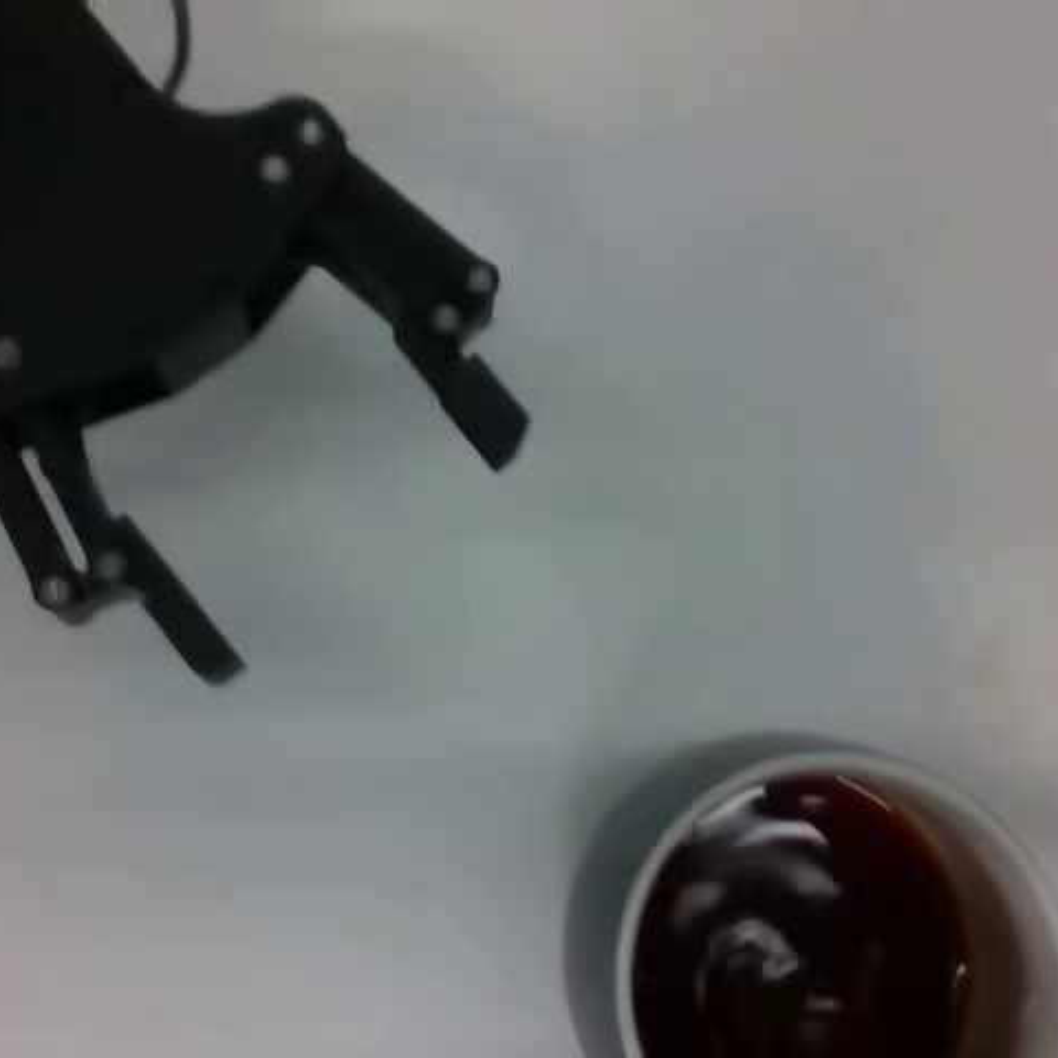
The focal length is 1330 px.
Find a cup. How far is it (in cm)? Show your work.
Position in the image: (657, 884)
Edges: (624, 904), (1050, 904)
Size in pixels = 1050 - 624 = 426 px
Real size: about 9.2 cm
Depth = focal length * real size / size in pixels = 1330 * 9.2 / 426 = 28.7 cm
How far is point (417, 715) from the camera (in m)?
0.324
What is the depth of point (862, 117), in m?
0.356
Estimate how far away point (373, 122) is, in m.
0.358
